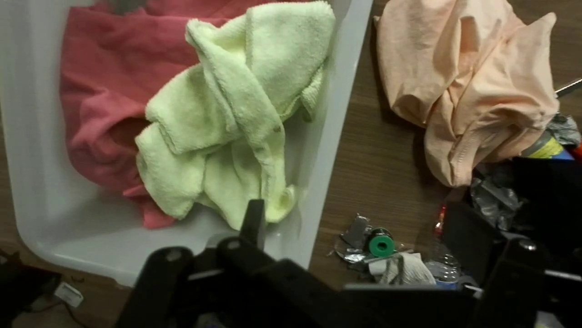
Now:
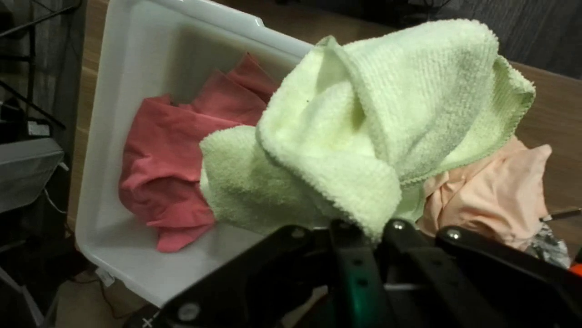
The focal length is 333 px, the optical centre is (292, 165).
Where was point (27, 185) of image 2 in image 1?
out of view
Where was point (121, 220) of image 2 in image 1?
[80, 201]
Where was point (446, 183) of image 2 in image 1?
[455, 79]
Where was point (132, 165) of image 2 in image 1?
[81, 109]
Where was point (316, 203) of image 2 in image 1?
moved
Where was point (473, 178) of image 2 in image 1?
[482, 67]
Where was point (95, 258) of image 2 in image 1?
[60, 257]
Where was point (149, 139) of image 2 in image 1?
[95, 70]
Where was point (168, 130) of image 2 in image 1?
[121, 54]
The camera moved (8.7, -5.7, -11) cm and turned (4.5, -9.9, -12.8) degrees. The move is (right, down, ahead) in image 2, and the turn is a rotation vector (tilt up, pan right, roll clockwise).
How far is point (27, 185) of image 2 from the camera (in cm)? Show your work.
In image 1: out of view, so can't triangulate
Depth ≈ 194.8 cm
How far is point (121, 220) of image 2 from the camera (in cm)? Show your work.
In image 1: (80, 201)
Lens distortion: small
Corrected for the turn = (80, 201) rotated by (-4.5, 9.9, 12.8) degrees = (147, 185)
Disparity in y = 185 − 220 = -35 px
Pixels from centre = 185 − 165 = 20 px
Depth = (focal length × move down − pixels from centre × move ahead) ÷ disparity = (333 × (-5.7) − 20 × (-11)) ÷ (-35) = (-1898.1 − (-220)) ÷ (-35) = -1678.1 ÷ (-35) = 47.9 cm
